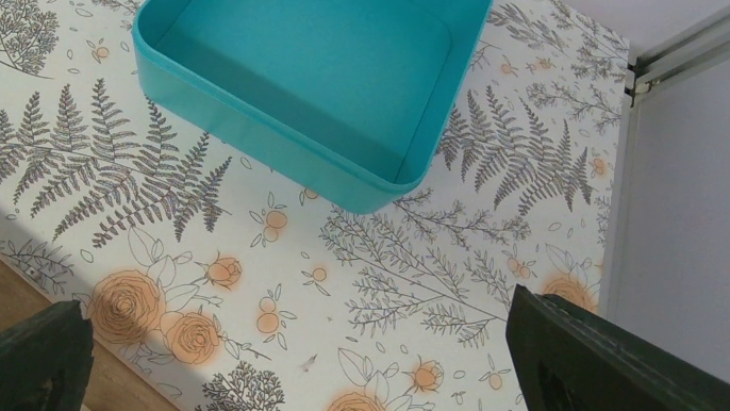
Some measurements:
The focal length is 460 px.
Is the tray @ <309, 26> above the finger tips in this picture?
yes
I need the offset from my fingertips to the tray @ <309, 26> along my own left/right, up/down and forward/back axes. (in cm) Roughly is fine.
0 left; 2 up; 28 forward
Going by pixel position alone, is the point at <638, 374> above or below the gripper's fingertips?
below
